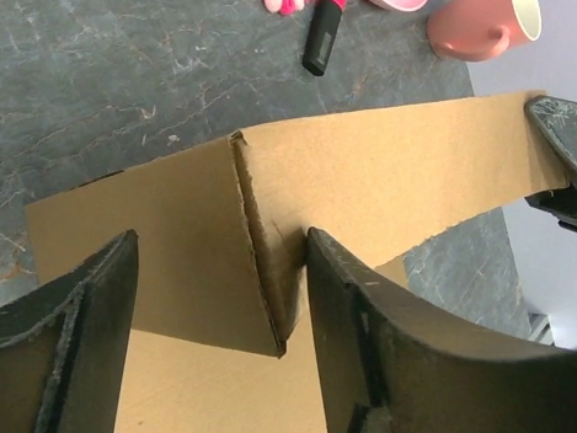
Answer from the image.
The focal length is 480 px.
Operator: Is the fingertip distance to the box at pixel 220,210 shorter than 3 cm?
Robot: Yep
